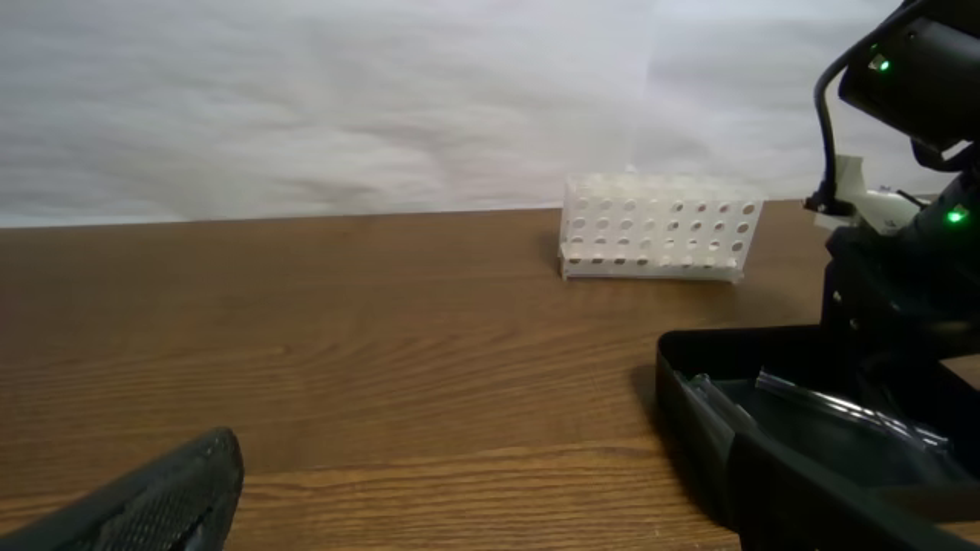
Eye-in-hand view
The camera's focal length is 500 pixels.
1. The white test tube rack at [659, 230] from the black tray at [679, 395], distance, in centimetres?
21.7
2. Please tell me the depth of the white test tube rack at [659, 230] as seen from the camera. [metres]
0.481
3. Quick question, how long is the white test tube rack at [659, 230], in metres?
0.191
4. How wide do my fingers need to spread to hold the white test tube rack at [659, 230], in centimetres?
9.9
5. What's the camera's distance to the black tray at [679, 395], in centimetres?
30.6
